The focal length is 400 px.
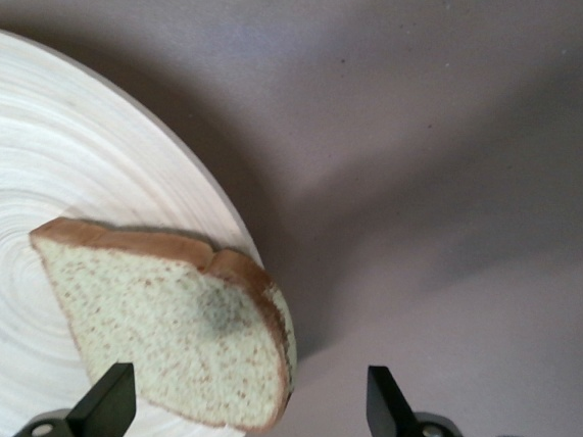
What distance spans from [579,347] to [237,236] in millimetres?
195

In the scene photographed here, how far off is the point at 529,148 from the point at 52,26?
0.737 ft

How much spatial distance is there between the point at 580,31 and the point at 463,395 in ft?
0.65

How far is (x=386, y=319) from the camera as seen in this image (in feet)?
0.73

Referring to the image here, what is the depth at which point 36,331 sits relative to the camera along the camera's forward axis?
0.817 ft

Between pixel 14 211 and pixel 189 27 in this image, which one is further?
pixel 14 211

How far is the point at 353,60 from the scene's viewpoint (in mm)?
173

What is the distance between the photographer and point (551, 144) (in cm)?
17.7

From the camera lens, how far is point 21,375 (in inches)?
10.44

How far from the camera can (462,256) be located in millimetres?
203

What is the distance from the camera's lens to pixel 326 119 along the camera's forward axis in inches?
7.25

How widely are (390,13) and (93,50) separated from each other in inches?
5.31

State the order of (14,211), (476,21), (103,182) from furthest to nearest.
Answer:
(14,211), (103,182), (476,21)

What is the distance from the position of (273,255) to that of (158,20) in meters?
0.12

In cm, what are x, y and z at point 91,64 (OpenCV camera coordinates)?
(-9.6, -7.3, 18.7)

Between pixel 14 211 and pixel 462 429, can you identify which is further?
pixel 462 429

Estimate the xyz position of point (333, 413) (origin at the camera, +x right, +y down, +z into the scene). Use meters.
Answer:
(0.027, 0.128, 0.255)

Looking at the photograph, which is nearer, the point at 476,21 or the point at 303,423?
the point at 476,21

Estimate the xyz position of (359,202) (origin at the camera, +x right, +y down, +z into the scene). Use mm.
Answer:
(34, -8, 198)

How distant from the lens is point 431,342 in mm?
225

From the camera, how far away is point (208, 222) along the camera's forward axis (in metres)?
0.18

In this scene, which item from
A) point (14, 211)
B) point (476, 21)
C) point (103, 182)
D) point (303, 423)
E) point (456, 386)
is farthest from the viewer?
point (303, 423)

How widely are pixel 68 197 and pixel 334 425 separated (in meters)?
0.21
